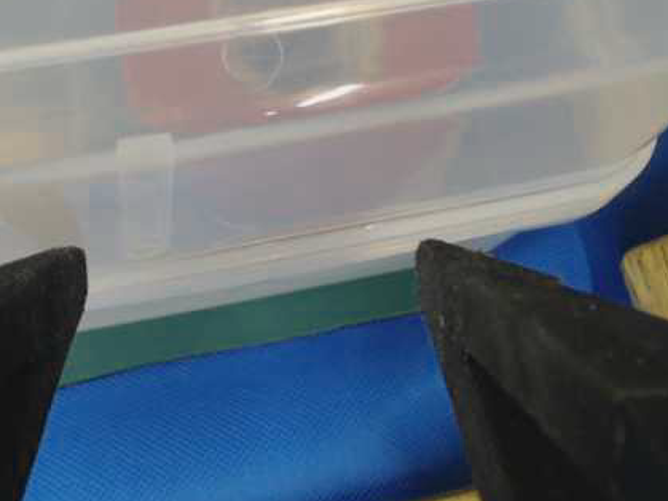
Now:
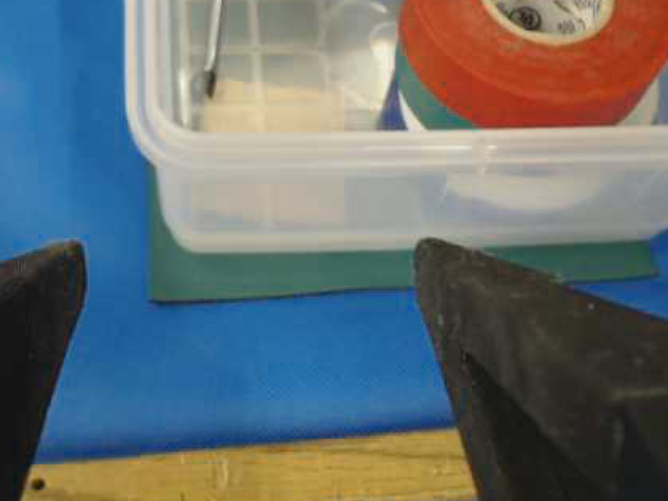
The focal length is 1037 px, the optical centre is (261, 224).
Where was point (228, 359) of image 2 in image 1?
out of view
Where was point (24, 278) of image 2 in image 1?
on the gripper
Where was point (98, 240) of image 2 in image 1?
out of view
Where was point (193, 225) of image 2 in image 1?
out of view
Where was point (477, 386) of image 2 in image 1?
on the gripper
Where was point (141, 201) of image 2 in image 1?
out of view
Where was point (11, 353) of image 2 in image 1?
on the gripper
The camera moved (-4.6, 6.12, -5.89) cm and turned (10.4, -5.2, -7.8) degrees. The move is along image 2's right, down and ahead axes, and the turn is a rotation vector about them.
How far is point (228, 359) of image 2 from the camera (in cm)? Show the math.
In image 1: out of view, so can't triangulate
Depth ≈ 31.8 cm
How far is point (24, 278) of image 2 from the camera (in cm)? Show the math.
In image 1: it moves with the camera, so can't triangulate
Depth ≈ 12.9 cm
